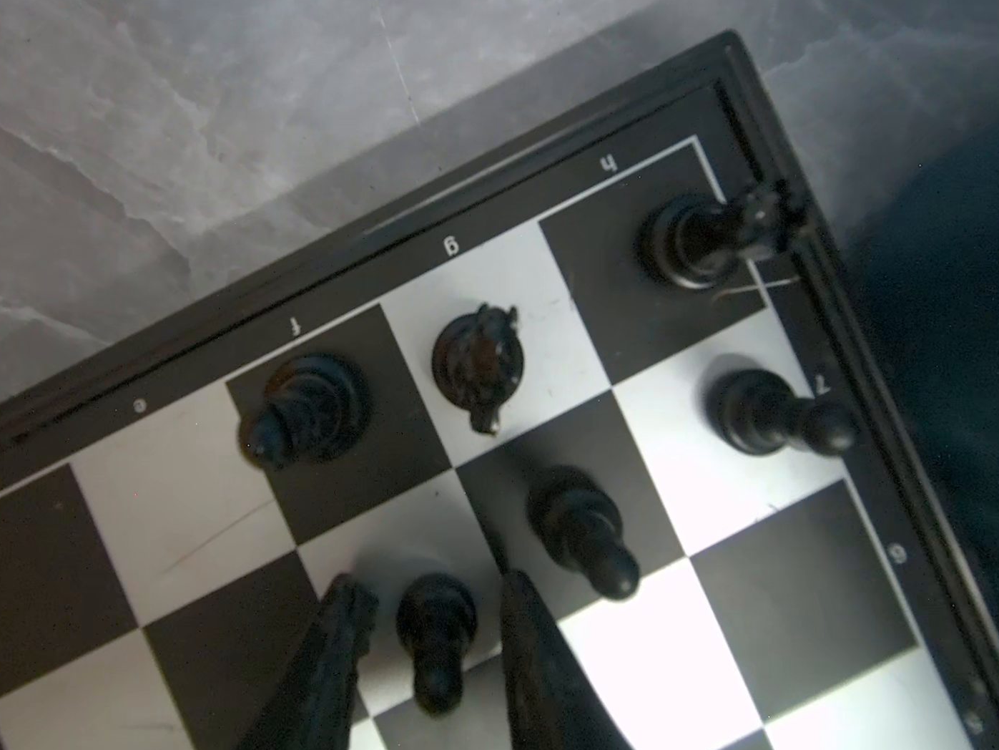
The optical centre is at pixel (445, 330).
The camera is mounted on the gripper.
Tell me the x, y, z offset in cm from the gripper's fingertips to the black pawn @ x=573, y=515, along camera axes x right, y down, z forward. Answer: 2.7, -1.8, -0.4
